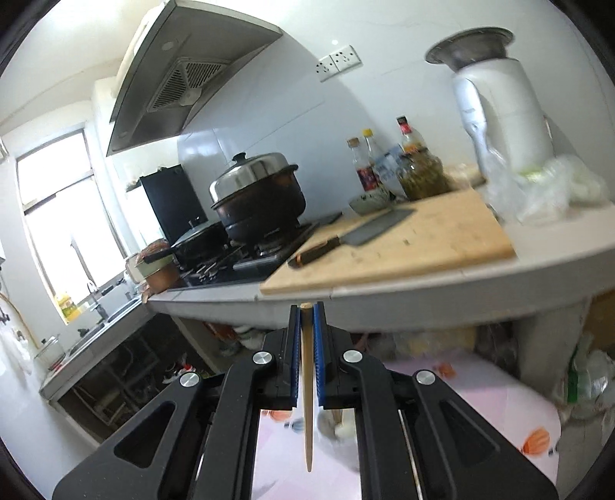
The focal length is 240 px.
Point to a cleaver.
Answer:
(358, 235)

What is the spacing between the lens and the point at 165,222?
1.15 m

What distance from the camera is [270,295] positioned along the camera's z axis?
45.5 cm

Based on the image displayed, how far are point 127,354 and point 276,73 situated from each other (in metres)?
1.79

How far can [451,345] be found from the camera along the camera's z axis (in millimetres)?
438

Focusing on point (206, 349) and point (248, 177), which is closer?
point (248, 177)

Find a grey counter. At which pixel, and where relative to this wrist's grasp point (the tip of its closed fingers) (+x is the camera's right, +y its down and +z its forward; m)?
(384, 304), offset (0.114, 0.035, 0.191)

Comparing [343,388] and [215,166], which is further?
[215,166]

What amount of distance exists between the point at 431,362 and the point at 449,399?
0.52 m

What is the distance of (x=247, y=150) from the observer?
3.274 feet

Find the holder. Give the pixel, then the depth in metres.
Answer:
(342, 427), 0.257 metres

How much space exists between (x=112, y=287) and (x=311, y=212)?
1.61 meters

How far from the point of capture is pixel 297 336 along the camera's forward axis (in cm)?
9.6

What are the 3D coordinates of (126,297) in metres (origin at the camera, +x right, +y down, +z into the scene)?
(-1.340, 0.325, 1.389)

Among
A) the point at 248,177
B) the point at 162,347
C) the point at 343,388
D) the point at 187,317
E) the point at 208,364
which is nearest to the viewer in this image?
the point at 343,388

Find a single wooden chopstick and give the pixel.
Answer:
[308,404]

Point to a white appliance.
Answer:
(504, 115)

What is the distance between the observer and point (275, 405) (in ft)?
0.22

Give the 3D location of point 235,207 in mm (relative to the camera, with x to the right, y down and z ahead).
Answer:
(-191, -130, 623)

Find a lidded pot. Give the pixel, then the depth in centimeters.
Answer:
[258,196], 60.8 centimeters

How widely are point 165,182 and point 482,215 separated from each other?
4.760 feet

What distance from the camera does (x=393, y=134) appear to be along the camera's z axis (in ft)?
2.21

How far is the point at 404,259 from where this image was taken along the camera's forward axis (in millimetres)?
319
